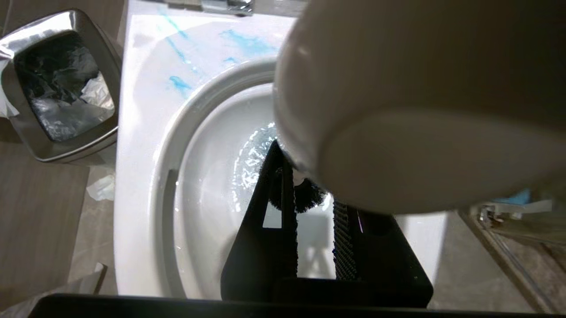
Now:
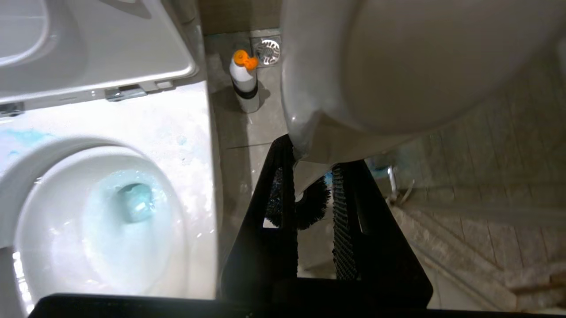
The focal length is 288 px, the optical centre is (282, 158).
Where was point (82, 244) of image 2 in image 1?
[227, 192]
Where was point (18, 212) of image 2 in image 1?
[193, 133]
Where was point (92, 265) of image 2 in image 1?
[230, 219]
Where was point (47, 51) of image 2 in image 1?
out of view
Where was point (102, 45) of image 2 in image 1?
out of view
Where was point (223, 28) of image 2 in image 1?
out of view
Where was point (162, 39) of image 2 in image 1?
out of view
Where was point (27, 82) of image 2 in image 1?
out of view
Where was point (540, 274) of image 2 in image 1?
out of view
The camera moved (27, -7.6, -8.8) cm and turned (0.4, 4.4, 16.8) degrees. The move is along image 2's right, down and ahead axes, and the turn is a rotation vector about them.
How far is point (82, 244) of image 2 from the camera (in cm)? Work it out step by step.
Match in image 1: (227, 192)
Lens distortion: small
Corrected for the turn = (227, 192) rotated by (-0.4, -4.4, -16.8) degrees = (217, 213)
Disparity in x = 217 - 82 = 135 px
Pixels from centre = 217 - 282 = -65 px
Depth = (focal length × move right - pixels from centre × move ahead) / disparity = (288 × 27 - (-65) × (-8.8)) / 135 = (7776 - 572) / 135 = 7204 / 135 = 53.4 cm
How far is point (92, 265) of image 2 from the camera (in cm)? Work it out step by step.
Match in image 1: (230, 219)
Lens distortion: small
Corrected for the turn = (230, 219) rotated by (-0.4, -4.4, -16.8) degrees = (228, 238)
Disparity in x = 228 - 92 = 136 px
Pixels from centre = 228 - 282 = -54 px
Depth = (focal length × move right - pixels from centre × move ahead) / disparity = (288 × 27 - (-54) × (-8.8)) / 136 = (7776 - 475.2) / 136 = 7300.8 / 136 = 53.7 cm
